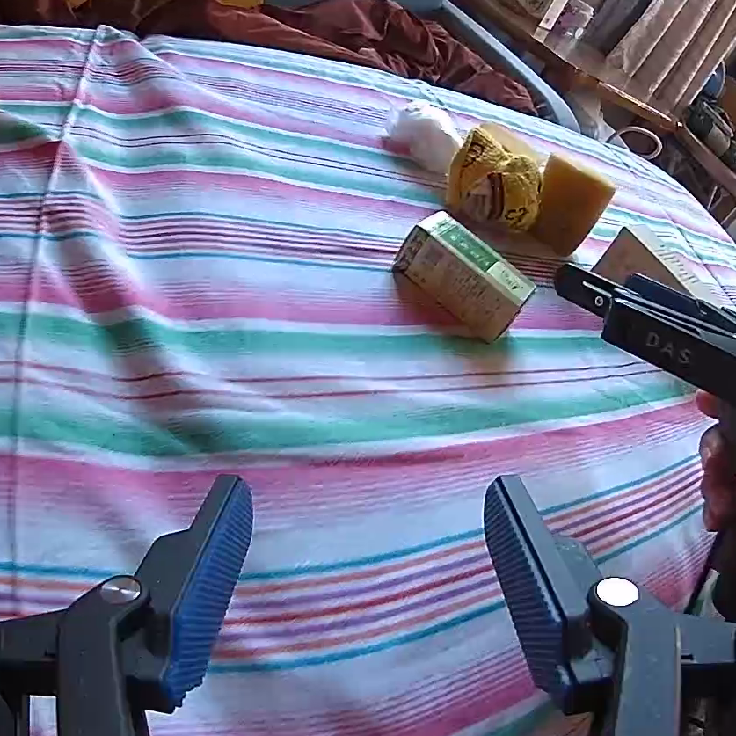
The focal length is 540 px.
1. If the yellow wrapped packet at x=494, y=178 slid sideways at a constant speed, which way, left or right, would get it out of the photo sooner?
right
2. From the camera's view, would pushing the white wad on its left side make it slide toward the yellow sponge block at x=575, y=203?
yes
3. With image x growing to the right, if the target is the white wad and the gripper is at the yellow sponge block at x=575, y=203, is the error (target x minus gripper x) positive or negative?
negative
